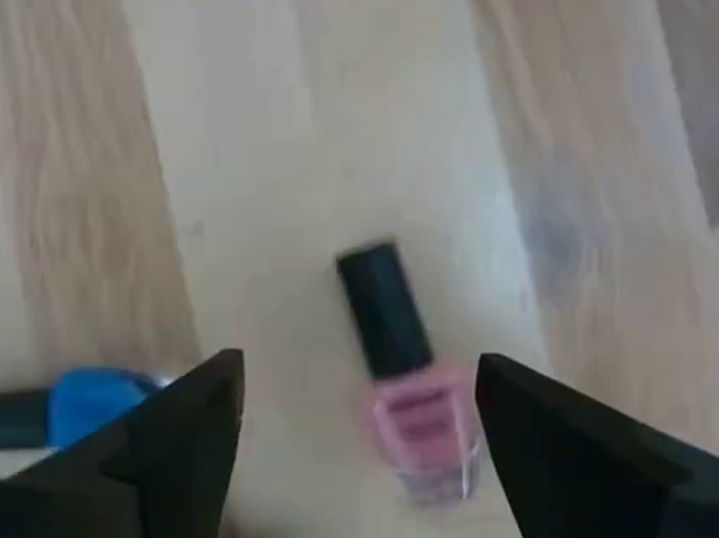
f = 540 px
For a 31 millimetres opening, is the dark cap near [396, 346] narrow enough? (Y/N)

Y

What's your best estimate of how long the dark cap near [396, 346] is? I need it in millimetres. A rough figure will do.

close to 34 millimetres

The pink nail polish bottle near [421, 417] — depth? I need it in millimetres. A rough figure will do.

Roughly 138 millimetres from the viewpoint.

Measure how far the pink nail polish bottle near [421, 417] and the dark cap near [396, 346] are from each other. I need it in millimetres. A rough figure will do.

Straight line: 19 millimetres.

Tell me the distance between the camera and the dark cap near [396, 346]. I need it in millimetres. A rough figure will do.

It's about 137 millimetres away.

